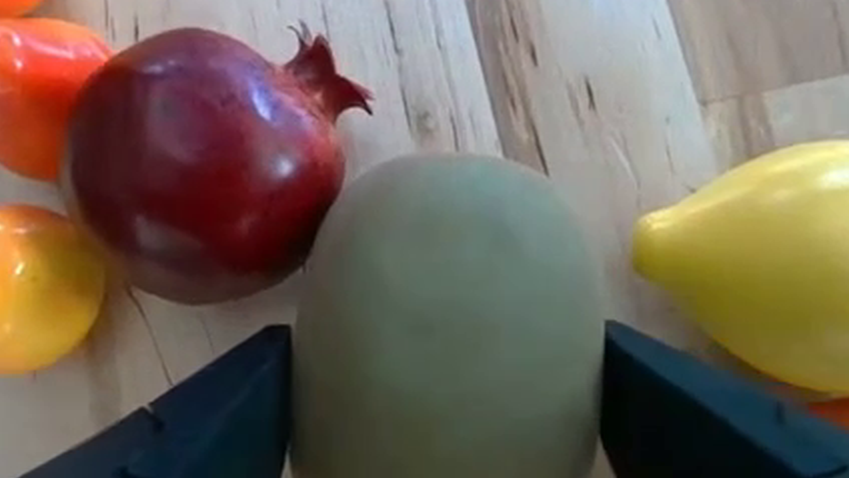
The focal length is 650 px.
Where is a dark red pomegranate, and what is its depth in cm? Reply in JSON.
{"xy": [201, 165], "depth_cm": 10.1}
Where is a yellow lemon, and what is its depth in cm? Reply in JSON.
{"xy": [847, 265], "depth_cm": 10.3}
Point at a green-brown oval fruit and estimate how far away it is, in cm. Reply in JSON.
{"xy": [449, 355], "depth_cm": 8.6}
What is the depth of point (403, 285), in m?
0.088
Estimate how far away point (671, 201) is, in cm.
14.0
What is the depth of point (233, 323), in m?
0.137
